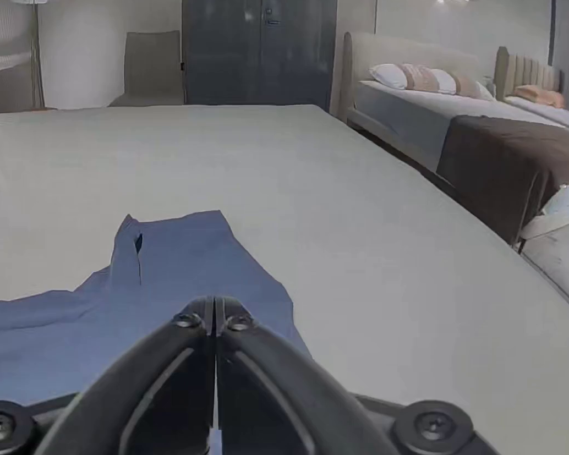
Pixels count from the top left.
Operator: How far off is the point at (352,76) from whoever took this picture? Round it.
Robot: Approximately 264 cm
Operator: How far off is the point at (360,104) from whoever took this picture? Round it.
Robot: Approximately 263 cm
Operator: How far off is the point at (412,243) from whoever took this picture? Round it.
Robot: Approximately 49 cm
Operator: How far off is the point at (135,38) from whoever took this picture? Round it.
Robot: Approximately 157 cm
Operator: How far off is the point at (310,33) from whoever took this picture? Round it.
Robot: Approximately 252 cm
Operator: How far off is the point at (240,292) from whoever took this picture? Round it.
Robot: Approximately 36 cm
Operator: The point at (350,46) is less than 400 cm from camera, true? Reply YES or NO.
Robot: YES
